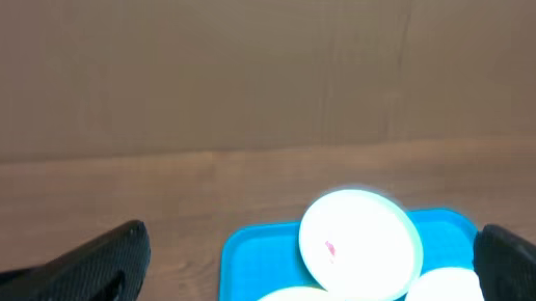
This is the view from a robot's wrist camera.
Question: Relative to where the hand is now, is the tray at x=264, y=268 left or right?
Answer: Left

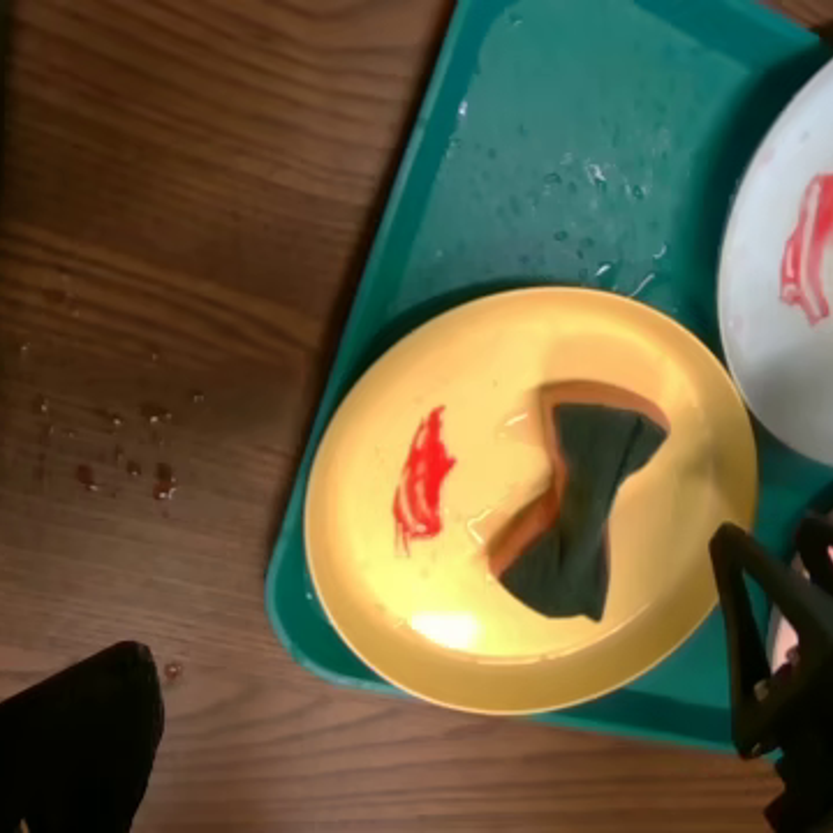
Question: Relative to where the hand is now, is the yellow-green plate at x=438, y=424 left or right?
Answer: Left

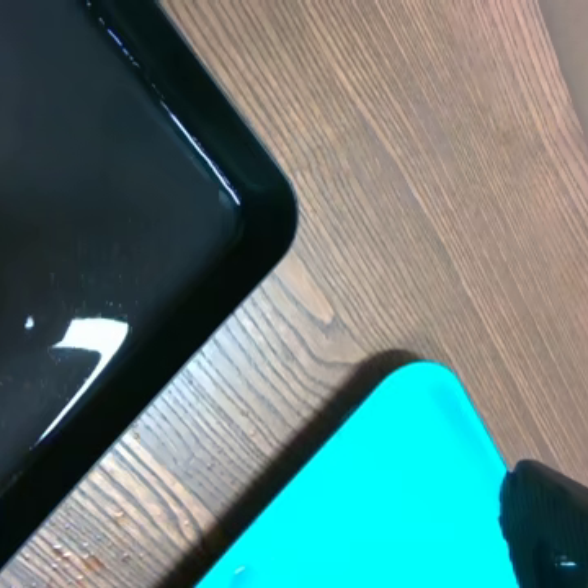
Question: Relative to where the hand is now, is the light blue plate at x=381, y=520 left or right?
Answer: Right

